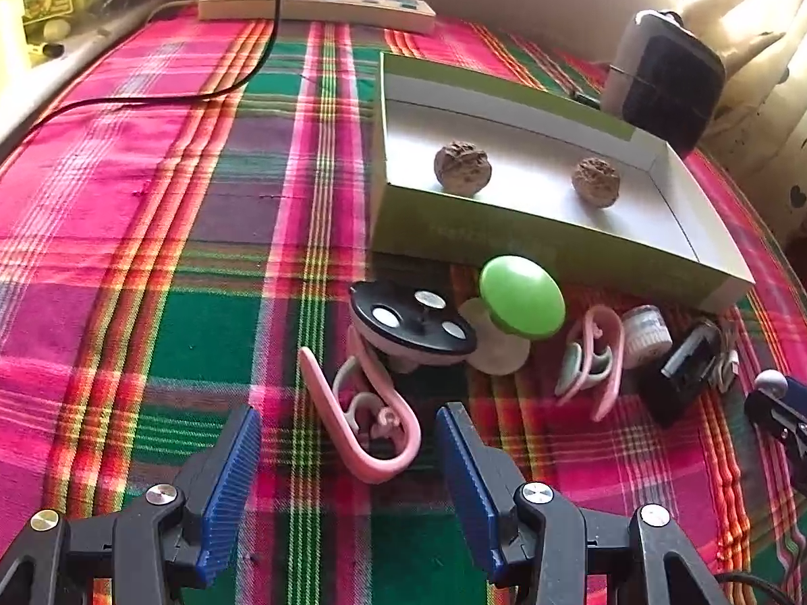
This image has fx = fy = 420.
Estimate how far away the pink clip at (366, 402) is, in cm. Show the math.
Real size ≈ 2.4 cm
Edge pixels: (323, 425), (394, 388)
Size in pixels = sqrt((394 - 323)^2 + (425 - 388)^2) = 80 px
Depth = focal length * real size / size in pixels = 420 * 2.4 / 80 = 12.6 cm
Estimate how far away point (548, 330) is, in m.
0.125
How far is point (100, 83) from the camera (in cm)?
24.3
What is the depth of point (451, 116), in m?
0.251
